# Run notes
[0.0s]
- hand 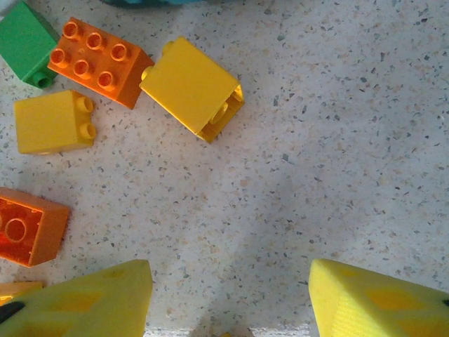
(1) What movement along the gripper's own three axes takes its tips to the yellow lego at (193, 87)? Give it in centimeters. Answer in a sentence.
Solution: Reaching the yellow lego at (193, 87) means the fingers travel 1.7 centimetres left, 5.1 centimetres up and 6.3 centimetres forward.
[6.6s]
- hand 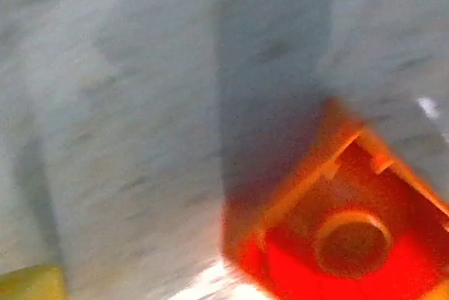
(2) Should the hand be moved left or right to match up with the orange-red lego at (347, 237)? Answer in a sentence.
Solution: Compared with the jaws, the orange-red lego at (347, 237) is off to the right.
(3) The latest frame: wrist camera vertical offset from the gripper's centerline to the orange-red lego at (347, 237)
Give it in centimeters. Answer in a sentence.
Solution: In the tool frame, the up-or-down offset from the tool line to the orange-red lego at (347, 237) is 2.0 centimetres up.
